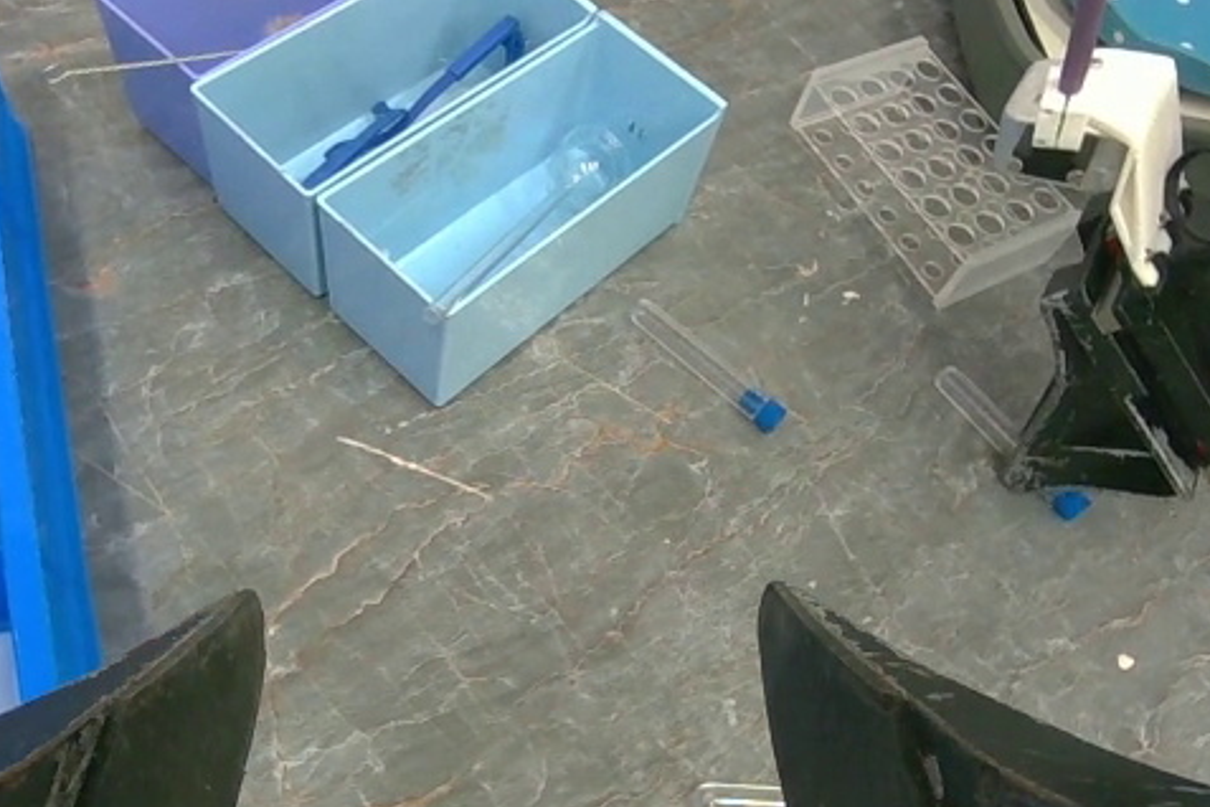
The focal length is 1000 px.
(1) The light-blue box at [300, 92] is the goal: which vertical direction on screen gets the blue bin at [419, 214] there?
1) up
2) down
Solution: 1)
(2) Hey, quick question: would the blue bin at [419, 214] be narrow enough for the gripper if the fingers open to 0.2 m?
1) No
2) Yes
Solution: 2)
